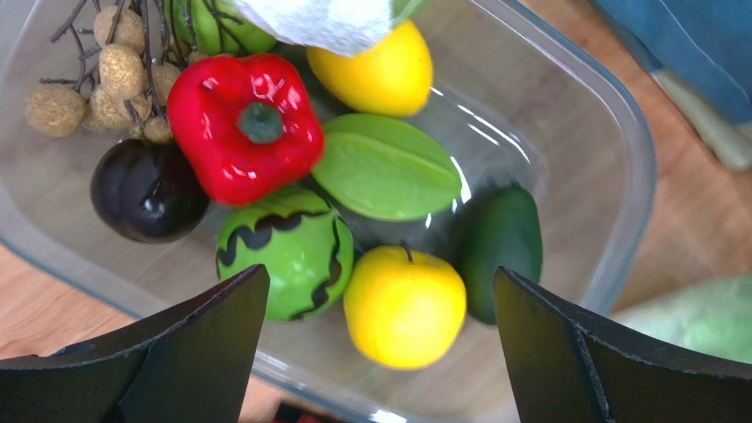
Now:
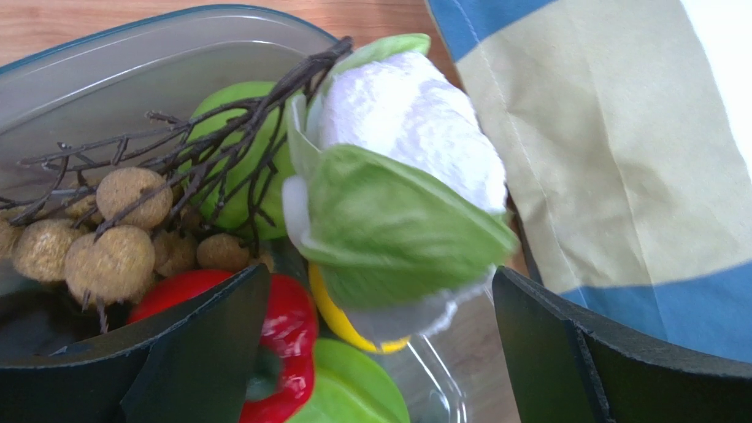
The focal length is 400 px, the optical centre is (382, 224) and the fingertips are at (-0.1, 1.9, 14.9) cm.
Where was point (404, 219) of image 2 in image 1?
out of view
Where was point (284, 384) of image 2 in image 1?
[289, 130]
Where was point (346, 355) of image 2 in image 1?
[367, 122]
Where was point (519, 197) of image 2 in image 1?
out of view
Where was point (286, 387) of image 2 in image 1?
[291, 132]
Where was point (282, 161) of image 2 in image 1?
out of view
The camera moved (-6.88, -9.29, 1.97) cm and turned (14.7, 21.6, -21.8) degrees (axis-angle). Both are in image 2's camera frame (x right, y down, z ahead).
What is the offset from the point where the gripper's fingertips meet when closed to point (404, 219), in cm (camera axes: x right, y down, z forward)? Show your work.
Same point in image 1: out of view, so can't triangulate
Depth ≈ 11.2 cm
Right of the camera = (x - centre x) × depth / focal length = (404 - 382) × 11.2 / 400 = 0.6 cm
Down from the camera = (y - centre y) × depth / focal length = (219 - 224) × 11.2 / 400 = -0.1 cm
Offset = (right, down, depth) - fingertips = (0.6, -0.1, 11.2) - (-0.1, 1.9, 14.9) = (0.7, -2.0, -3.7) cm
Would the fingertips close on that exact spot? no
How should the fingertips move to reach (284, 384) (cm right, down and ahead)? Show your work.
Same point in image 1: (289, 130)
Lens distortion: small
Corrected for the turn = (289, 130) rotated by (-14.7, -21.6, 21.8) degrees = (147, 165)
Shift in y = 165 - 384 = -219 px
Pixels from centre = 165 - 224 = -59 px
Depth = (focal length × move down - pixels from centre × move ahead) / shift = (400 × (-9.29) - (-59) × 1.97) / (-219) = (-3716 - (-116.23)) / (-219) = -3599.77 / (-219) = 16.4 cm
Right of the camera = (x - centre x) × depth / focal length = (284 - 382) × 16.4 / 400 = -4.0 cm
Down from the camera = (y - centre y) × depth / focal length = (384 - 224) × 16.4 / 400 = 6.6 cm
Offset = (right, down, depth) - fingertips = (-4.0, 6.6, 16.4) - (-0.1, 1.9, 14.9) = (-3.9, 4.7, 1.5) cm
Would the fingertips close on that exact spot? no
